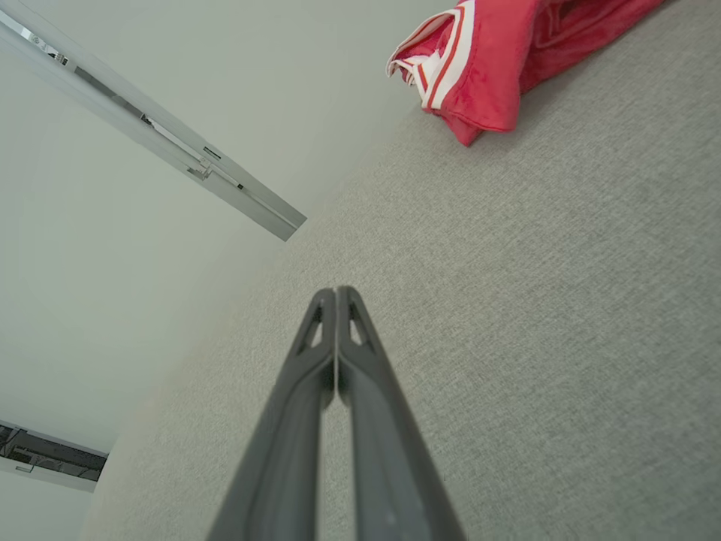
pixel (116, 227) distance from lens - 28.7 in.
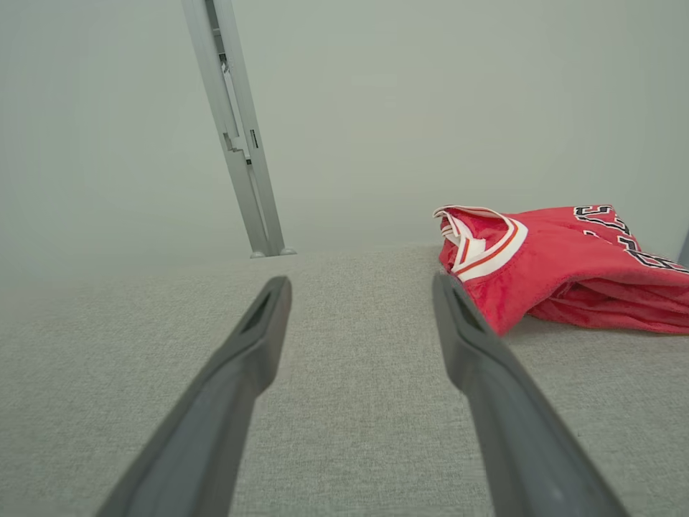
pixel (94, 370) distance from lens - 12.1 in.
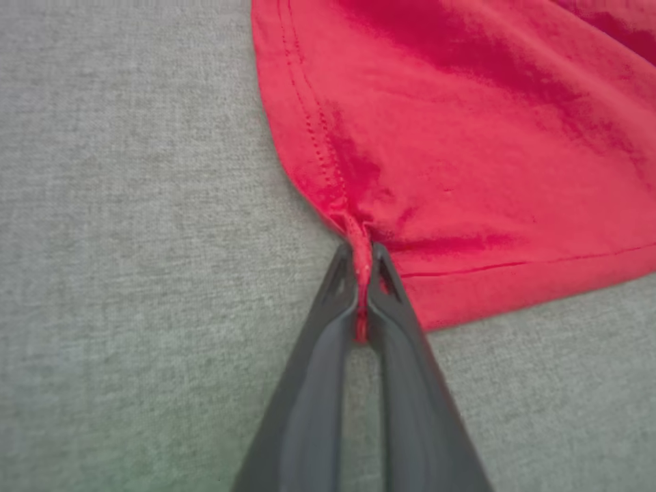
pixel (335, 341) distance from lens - 2.8 in.
